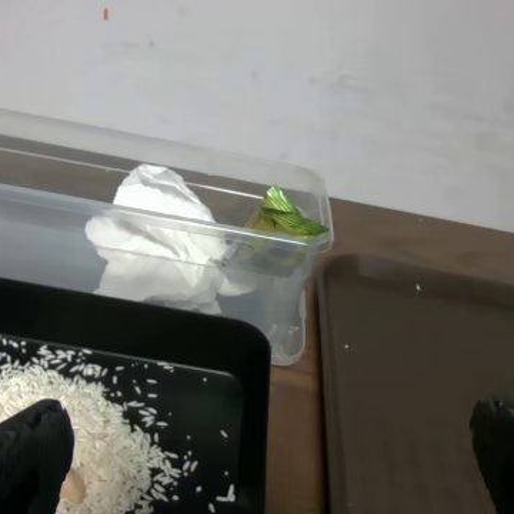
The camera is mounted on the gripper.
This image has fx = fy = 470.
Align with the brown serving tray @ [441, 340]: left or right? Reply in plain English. It's right for the brown serving tray.
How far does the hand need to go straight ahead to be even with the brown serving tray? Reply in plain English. Around 261 mm to go.
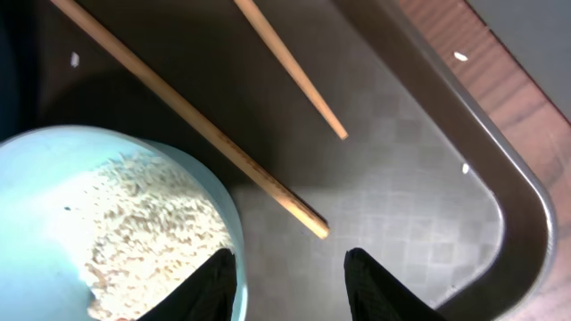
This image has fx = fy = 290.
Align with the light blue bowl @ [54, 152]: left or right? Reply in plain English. It's left for the light blue bowl @ [54, 152].
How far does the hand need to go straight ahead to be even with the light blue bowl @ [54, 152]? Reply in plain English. Around 37 mm to go.
